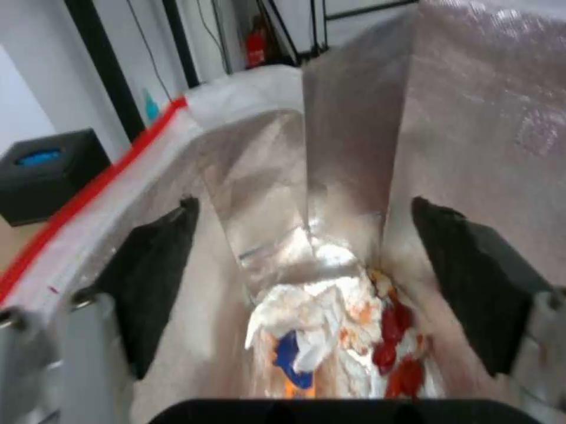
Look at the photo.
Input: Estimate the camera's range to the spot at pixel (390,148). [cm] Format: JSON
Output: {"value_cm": 30.9}
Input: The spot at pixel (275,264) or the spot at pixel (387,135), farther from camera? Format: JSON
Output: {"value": "spot at pixel (275,264)"}
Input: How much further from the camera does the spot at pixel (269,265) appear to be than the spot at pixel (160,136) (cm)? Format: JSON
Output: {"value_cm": 14.9}
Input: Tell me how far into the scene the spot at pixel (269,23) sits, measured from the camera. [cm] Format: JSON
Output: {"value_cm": 251.9}
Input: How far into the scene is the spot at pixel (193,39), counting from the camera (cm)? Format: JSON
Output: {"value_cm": 160.3}
